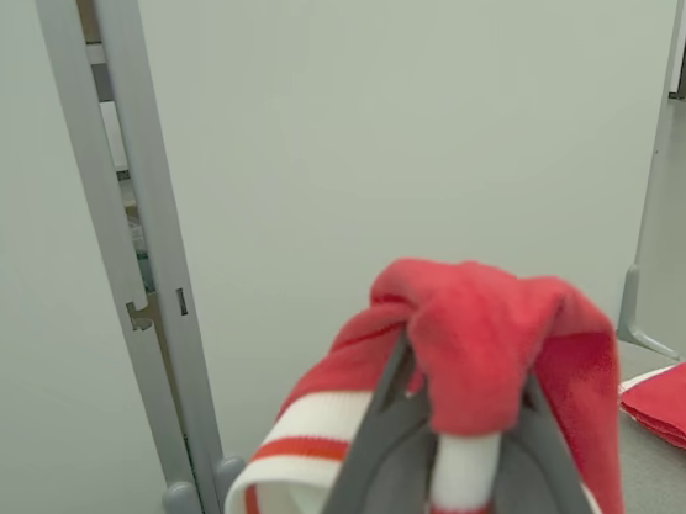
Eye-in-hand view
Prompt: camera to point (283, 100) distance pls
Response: Approximately 71.5 cm.

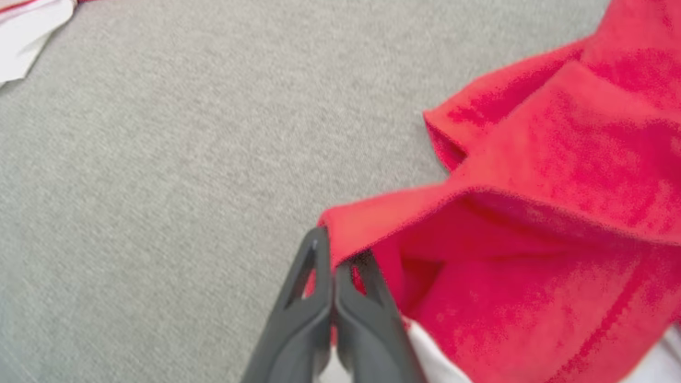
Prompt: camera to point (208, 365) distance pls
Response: Approximately 19.9 cm.

